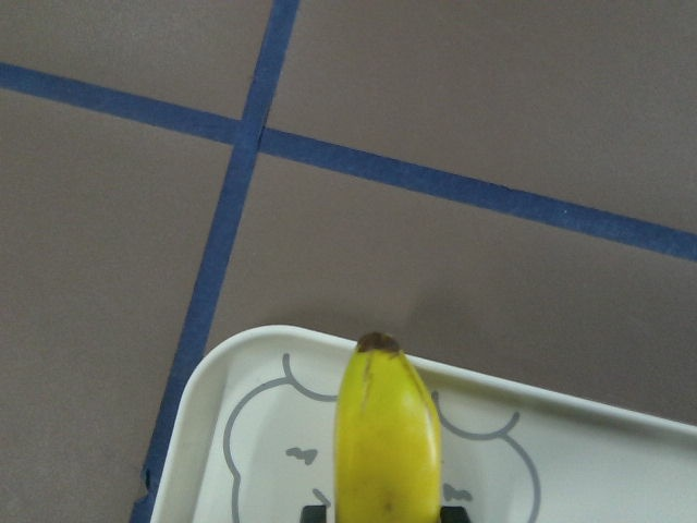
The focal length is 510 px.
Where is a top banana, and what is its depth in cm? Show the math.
Location: (388, 427)
Edges: (335, 427), (439, 427)
Size in pixels = 439 − 335 = 104 px
True size ≈ 3.0 cm
Distance from the camera = focal length × true size ÷ size in pixels = 510 × 3.0 ÷ 104 = 14.7 cm
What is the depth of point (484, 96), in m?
0.186
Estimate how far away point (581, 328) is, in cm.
18.0
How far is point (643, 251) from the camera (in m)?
0.180
